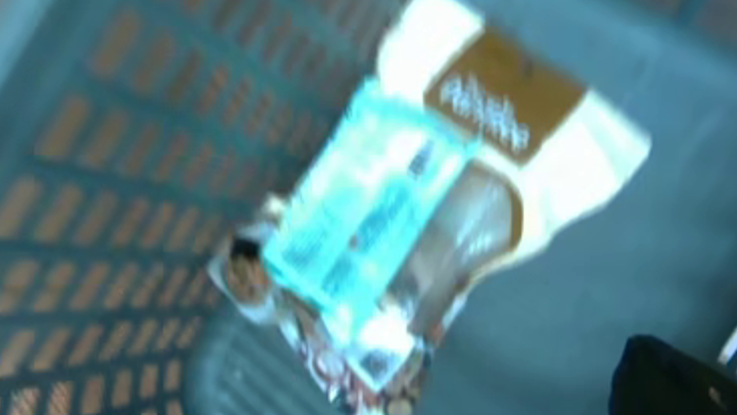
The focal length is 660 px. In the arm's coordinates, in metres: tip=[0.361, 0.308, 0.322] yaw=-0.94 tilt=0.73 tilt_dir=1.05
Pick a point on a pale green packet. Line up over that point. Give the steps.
Pale green packet: at (393, 160)
Going straight down, the gripper lands at: (475, 292)
Offset right in the image ~ -0.035 m
Offset up in the image ~ 0.070 m
Image right, in the arm's axes = (cos(yaw), sin(yaw)) = (cos(-0.94), sin(-0.94)) = (0.590, -0.808)
Image up, in the arm's axes = (-sin(yaw), cos(yaw)) = (0.808, 0.590)
Move = offset right * image right + offset up * image up = -0.035 * (0.590, -0.808) + 0.070 * (0.808, 0.590) = (0.036, 0.070) m
New position = tip + move = (0.361, 0.308) + (0.036, 0.070) = (0.397, 0.378) m
Length of the move = sqrt(0.036**2 + 0.070**2) = 0.079 m
Already lined up (within 0.02 m)? 0.079 >= 0.02, so no
